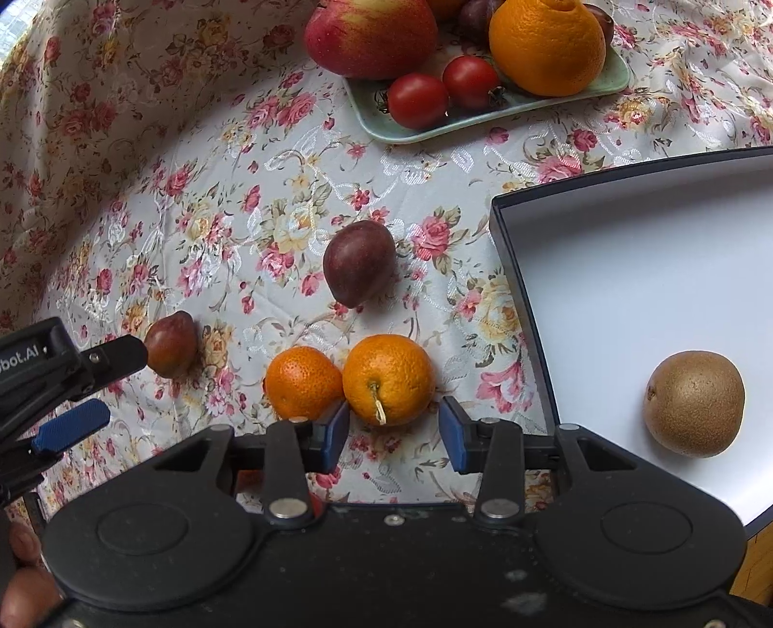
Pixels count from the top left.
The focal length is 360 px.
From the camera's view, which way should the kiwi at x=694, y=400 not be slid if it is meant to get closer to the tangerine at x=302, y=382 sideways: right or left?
right
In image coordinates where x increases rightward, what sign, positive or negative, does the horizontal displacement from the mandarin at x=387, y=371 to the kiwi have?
positive
